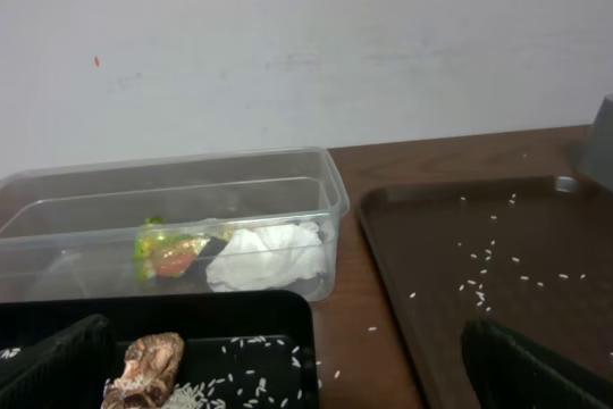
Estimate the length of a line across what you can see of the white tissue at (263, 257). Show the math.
True span ≈ 8.9 cm
Edge pixels: (211, 263), (322, 251)
Apparent span = √((322 − 211)² + (263 − 251)²) = 112 px
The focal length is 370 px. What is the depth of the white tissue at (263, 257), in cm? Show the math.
Distance from the camera = focal length × true span ÷ apparent span = 370 × 8.9 ÷ 112 = 29.4 cm
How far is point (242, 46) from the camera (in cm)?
53.3
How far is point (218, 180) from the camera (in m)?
0.386
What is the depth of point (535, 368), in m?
0.070
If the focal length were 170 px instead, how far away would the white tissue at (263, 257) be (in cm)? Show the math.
Distance from the camera = focal length × true span ÷ apparent span = 170 × 8.9 ÷ 112 = 13.5 cm
